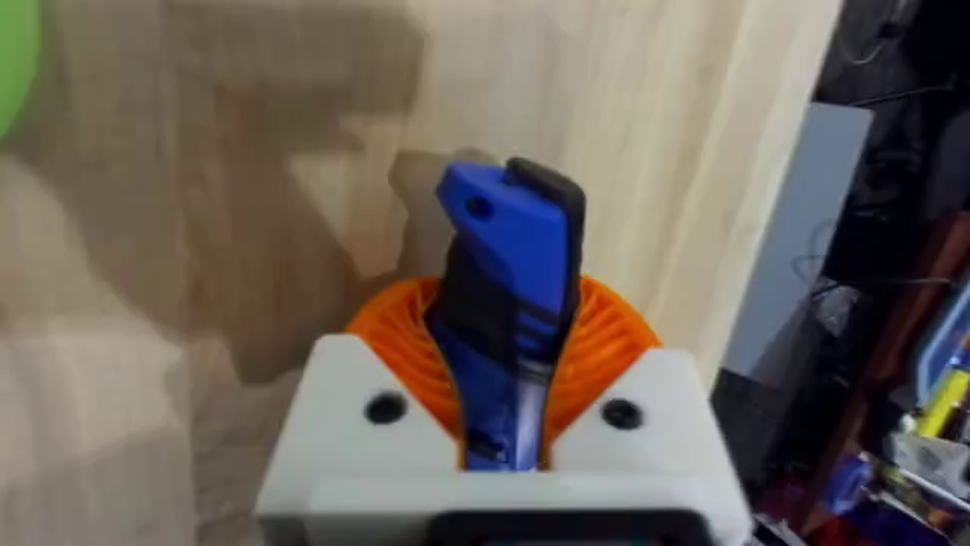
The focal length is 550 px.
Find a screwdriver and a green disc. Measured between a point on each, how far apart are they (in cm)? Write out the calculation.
Screwdriver: pixel (503, 288), depth ≈ 16.7 cm
Green disc: pixel (12, 62), depth ≈ 10.9 cm
Gap in the image plane ≈ 10.9 cm
Depth gap = 16.7 − 10.9 = 5.8 cm
Straight-line distance = √(gap in the image plane² + depth gap²) = √(10.9² + 5.8²) = 12.3 cm
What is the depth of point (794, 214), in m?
0.950
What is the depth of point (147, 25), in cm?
13.5
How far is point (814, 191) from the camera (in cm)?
96.8
